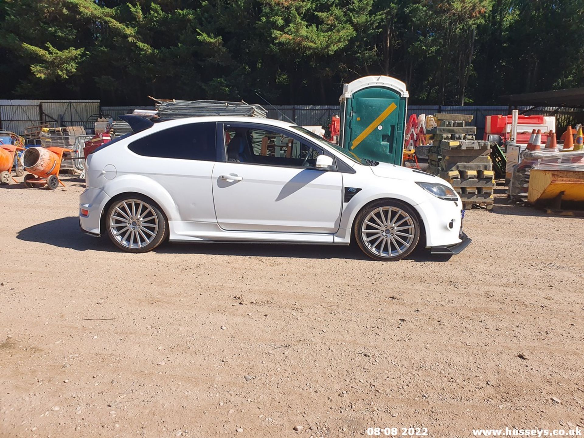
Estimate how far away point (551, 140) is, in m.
10.77
